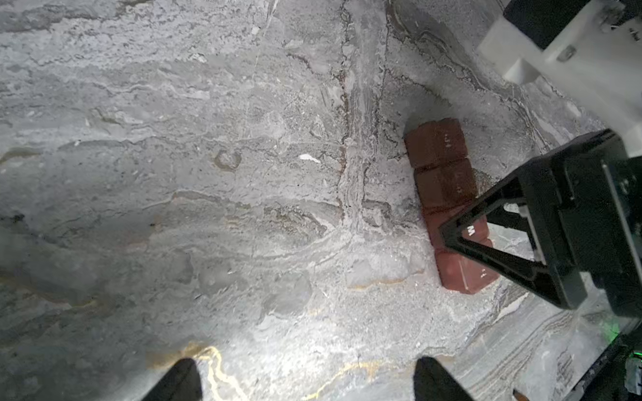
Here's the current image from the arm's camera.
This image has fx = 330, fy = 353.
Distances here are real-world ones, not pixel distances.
Operator: how far the spot at column 75, row 165 from the spot at column 157, row 256
Robot: 5.1 cm
Operator: How far into the scene is the spot at column 402, row 22, counting from the camera?
Robot: 26.3 cm
Operator: How much distance separates the camera from the spot at column 429, row 173?
Robot: 23.4 cm
Operator: From this vantage point, how far off is the spot at column 39, row 398?
Robot: 12.3 cm
Operator: Please tell me the depth of the spot at column 157, row 256 as seen from the camera.
Robot: 15.0 cm
Operator: Estimate depth: the spot at column 565, row 31.
Robot: 15.2 cm
Operator: How far away does the spot at column 556, row 27 sit from the point where this was shot?
Robot: 15.4 cm
